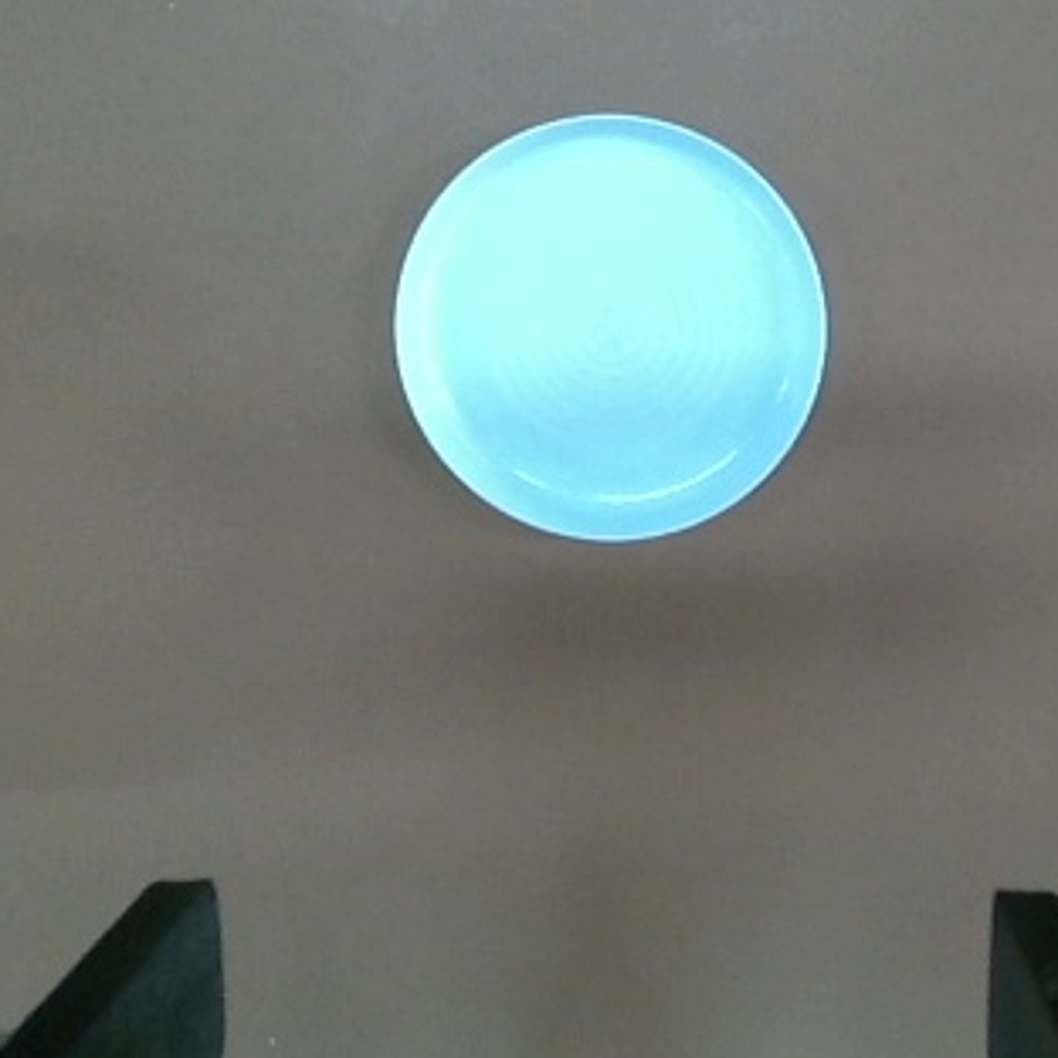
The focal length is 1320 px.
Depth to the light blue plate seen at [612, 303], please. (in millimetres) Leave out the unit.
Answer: 580
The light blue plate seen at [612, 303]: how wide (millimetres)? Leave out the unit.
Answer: 185
